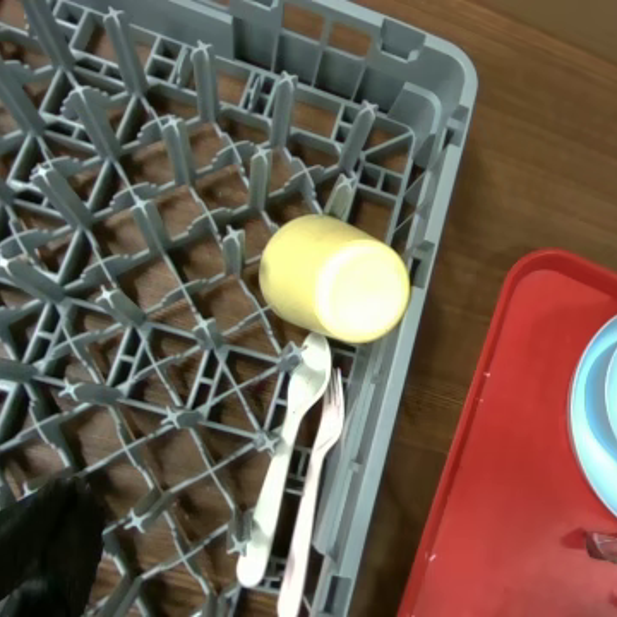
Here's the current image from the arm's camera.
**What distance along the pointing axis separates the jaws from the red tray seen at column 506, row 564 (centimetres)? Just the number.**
20.8

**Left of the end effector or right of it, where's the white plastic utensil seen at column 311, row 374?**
left

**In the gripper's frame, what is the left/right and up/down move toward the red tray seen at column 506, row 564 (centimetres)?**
right by 10.0, down by 26.9

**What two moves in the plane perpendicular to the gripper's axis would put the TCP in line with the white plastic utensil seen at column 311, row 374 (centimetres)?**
left by 3.9, down by 13.4

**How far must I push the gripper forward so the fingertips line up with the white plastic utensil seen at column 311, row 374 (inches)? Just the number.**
9.8

